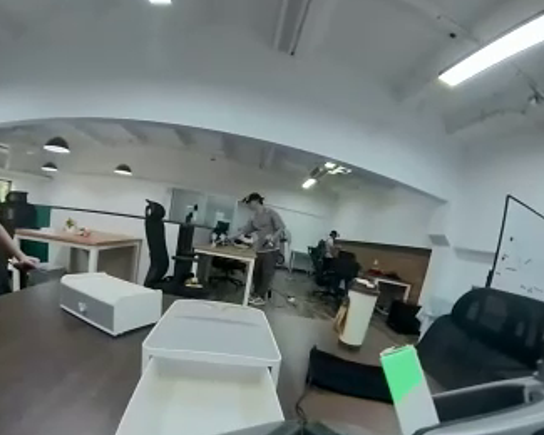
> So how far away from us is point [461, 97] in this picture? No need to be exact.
about 2.7 m
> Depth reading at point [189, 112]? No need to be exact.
about 3.0 m
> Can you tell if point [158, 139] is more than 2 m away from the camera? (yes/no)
yes
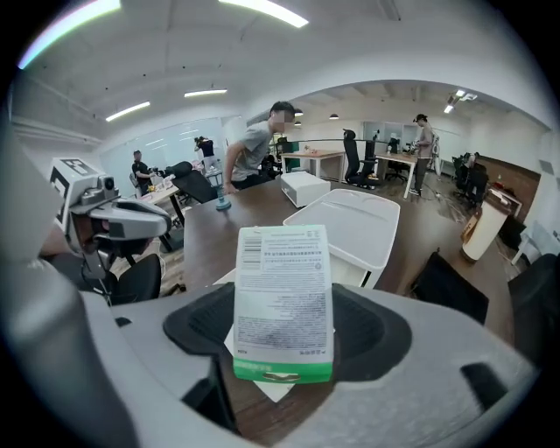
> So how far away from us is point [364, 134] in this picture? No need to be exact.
about 3.5 m
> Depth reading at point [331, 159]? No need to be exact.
about 2.5 m
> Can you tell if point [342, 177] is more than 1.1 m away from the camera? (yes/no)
yes
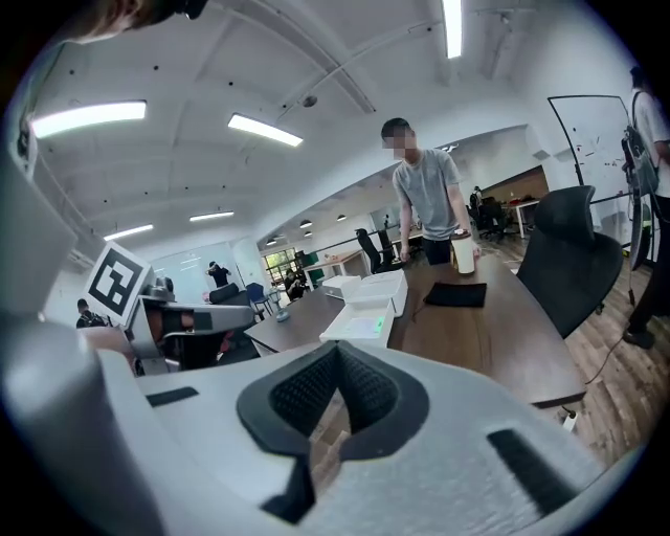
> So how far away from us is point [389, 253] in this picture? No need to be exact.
about 2.7 m
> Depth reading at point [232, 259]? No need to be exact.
about 4.8 m
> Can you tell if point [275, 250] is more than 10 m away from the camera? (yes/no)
no
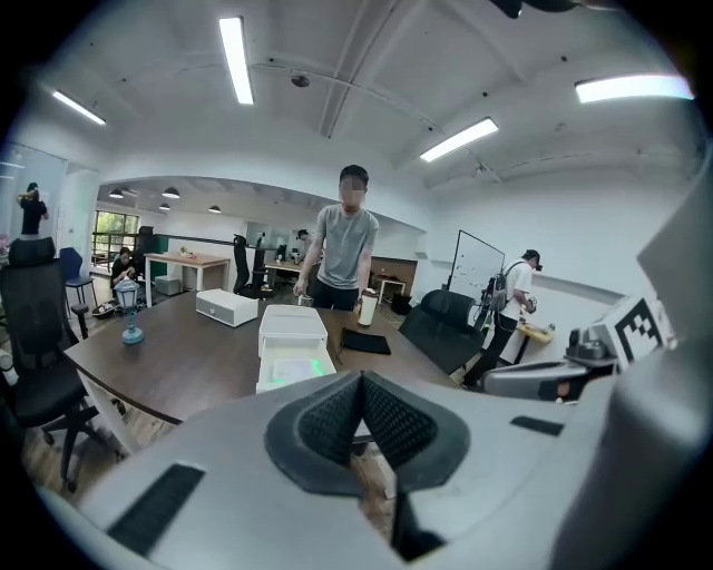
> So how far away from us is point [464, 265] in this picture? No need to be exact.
about 1.9 m
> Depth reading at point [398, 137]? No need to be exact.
about 2.4 m
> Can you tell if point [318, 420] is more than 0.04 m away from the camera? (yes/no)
yes
